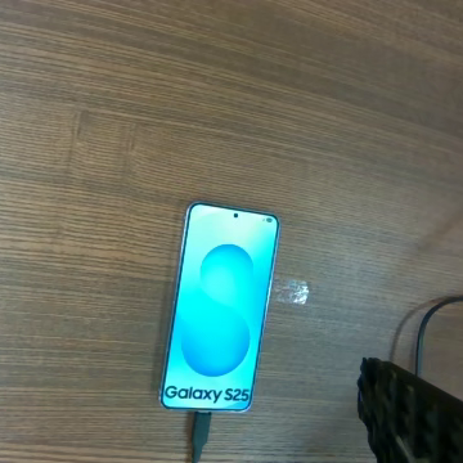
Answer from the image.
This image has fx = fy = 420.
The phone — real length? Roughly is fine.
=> Roughly 14 cm.
